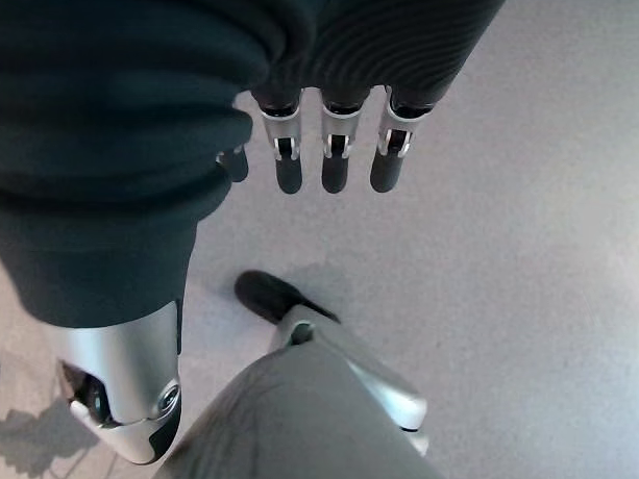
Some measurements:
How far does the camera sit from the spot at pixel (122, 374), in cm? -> approx. 8.7 centimetres
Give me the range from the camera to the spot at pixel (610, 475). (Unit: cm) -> approx. 55.1 centimetres
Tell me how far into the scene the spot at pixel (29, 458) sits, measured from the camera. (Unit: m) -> approx. 0.485 metres
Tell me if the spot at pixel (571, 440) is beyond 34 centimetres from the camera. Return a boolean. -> true
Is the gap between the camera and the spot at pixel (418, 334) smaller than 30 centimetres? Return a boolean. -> false
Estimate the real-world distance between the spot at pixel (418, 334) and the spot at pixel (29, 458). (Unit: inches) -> approx. 26.4 inches
